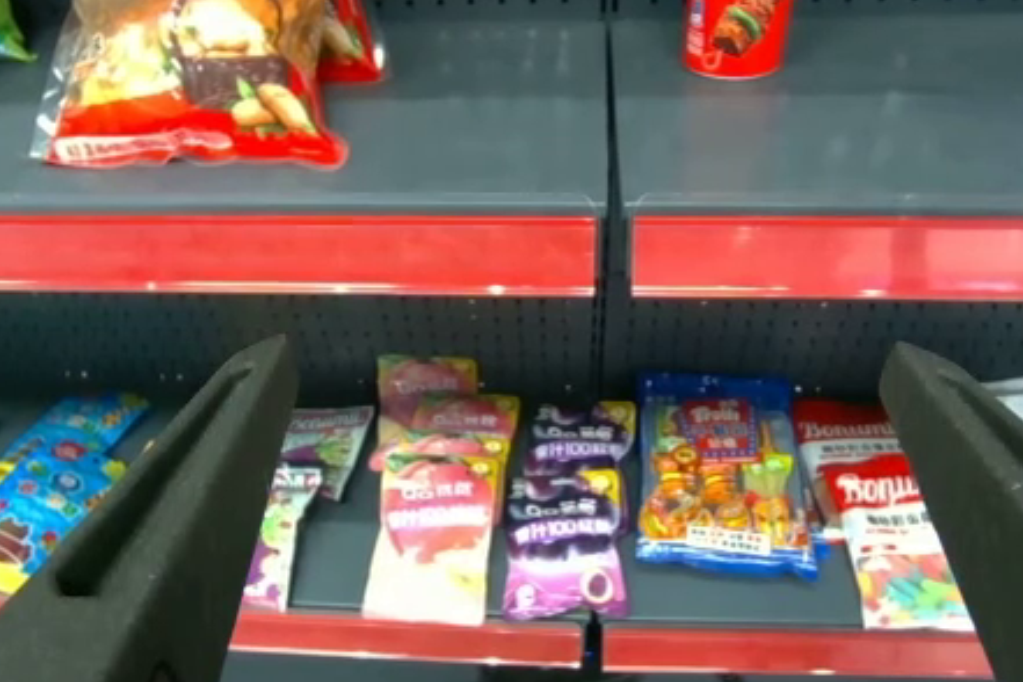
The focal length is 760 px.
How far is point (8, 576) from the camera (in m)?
0.707
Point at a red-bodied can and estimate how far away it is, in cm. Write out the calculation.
Location: (715, 52)
Opposite edges: (687, 24), (787, 24)
Span in pixels = 787 - 687 = 100 px
True span ≈ 6.1 cm
Depth = focal length · true span / span in pixels = 760 · 6.1 / 100 = 46.4 cm
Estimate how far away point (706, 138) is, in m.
0.420
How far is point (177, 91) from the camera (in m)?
0.413
